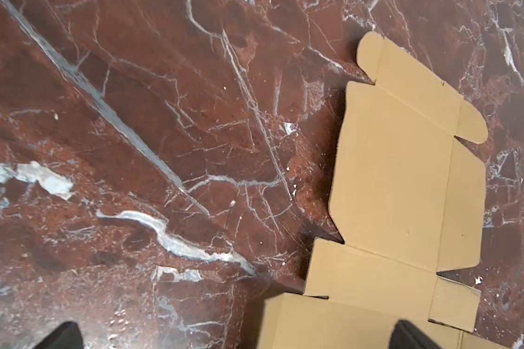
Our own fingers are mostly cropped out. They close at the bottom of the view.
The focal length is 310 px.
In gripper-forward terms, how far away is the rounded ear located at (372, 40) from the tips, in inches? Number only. 10.6
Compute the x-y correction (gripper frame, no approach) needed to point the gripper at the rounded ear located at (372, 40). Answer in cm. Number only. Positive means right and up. (14.1, 4.7)
